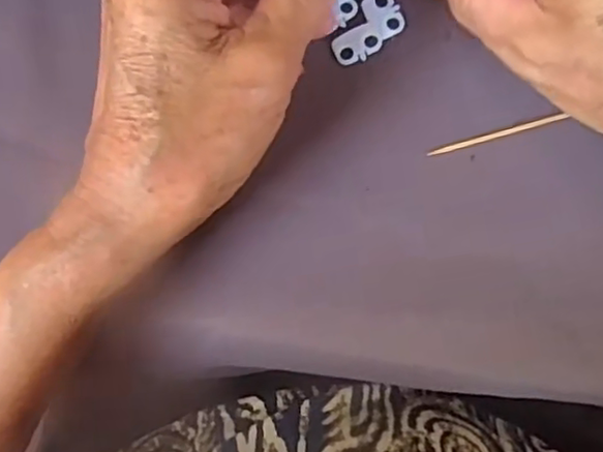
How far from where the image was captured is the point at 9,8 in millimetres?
255

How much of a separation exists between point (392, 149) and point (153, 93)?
115 millimetres

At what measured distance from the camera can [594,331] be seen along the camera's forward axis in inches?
10.61

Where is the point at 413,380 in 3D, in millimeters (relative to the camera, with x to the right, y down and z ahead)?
(42, 61, 271)

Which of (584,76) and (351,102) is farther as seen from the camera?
(351,102)

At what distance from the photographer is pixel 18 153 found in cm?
25.7

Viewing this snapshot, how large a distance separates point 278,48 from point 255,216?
0.266 feet

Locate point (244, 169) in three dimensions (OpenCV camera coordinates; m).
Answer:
(-0.018, -0.017, 0.200)

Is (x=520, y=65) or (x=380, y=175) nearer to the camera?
(x=520, y=65)

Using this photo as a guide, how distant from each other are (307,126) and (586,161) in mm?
104

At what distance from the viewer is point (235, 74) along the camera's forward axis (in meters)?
0.189

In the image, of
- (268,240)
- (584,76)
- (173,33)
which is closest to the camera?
(173,33)

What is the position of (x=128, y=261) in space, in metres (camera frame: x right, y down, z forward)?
(-0.053, 0.011, 0.192)

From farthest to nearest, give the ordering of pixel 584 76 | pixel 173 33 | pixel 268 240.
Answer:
pixel 268 240, pixel 584 76, pixel 173 33

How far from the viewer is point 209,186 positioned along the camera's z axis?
193 millimetres

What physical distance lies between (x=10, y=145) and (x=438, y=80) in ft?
0.575

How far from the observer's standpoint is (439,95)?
0.271m

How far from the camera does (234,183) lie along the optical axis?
0.200 meters

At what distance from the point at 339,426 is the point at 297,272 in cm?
7.1

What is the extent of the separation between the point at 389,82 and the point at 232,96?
0.099 meters

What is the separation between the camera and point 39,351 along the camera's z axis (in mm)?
197

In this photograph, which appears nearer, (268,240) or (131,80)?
(131,80)

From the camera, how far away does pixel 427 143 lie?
0.269 metres
